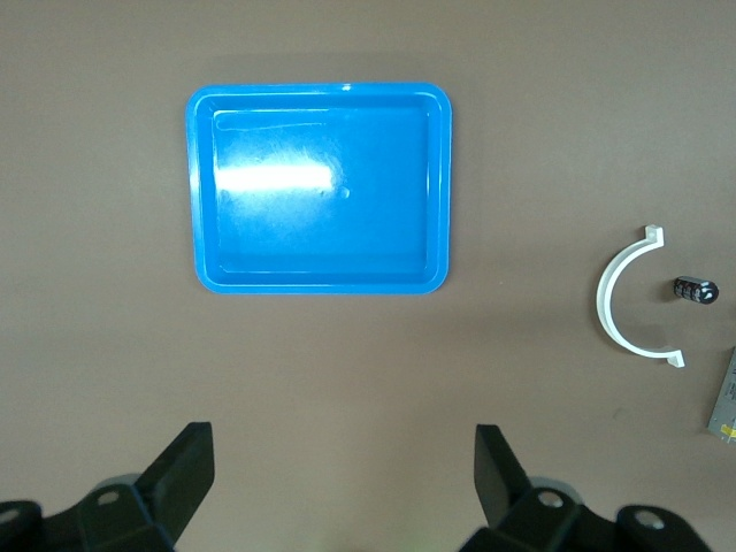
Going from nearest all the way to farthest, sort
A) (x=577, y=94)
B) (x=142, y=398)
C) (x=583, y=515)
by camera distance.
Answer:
(x=583, y=515), (x=577, y=94), (x=142, y=398)

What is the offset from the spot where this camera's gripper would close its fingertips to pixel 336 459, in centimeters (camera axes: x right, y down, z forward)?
(-4.2, 20.4, 49.9)

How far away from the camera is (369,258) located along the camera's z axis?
2.003ft

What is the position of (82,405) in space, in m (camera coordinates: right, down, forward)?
(-0.429, 0.185, 0.655)

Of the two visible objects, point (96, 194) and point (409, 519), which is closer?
point (96, 194)

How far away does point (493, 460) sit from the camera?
0.126 m

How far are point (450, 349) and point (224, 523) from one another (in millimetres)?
443

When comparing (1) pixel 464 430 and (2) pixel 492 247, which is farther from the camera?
(1) pixel 464 430

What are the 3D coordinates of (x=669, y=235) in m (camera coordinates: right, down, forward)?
(0.404, -0.062, 0.598)

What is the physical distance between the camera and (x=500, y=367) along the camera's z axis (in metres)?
0.635

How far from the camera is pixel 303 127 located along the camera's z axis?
0.582 meters

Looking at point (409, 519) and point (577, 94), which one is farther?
point (409, 519)

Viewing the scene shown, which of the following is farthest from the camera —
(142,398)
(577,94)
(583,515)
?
(142,398)

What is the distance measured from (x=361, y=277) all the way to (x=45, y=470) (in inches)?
22.47

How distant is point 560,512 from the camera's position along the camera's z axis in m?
0.099

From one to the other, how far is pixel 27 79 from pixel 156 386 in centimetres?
44.5

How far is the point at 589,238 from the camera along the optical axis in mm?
601

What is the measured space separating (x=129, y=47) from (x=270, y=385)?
1.602ft

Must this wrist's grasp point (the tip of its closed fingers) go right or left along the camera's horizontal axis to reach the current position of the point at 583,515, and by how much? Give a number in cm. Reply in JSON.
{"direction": "right", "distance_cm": 5.9}

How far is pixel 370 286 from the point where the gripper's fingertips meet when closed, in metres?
0.434

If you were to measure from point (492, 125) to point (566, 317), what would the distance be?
0.281 meters

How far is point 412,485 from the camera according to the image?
66.9cm

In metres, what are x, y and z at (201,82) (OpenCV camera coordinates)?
(-0.221, -0.259, 0.576)

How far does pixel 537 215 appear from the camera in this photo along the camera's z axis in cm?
59.7

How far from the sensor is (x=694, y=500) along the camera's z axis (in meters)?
0.666

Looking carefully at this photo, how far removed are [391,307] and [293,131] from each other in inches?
10.61

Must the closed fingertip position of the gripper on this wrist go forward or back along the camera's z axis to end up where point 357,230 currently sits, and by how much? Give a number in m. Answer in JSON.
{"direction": "forward", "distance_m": 0.440}
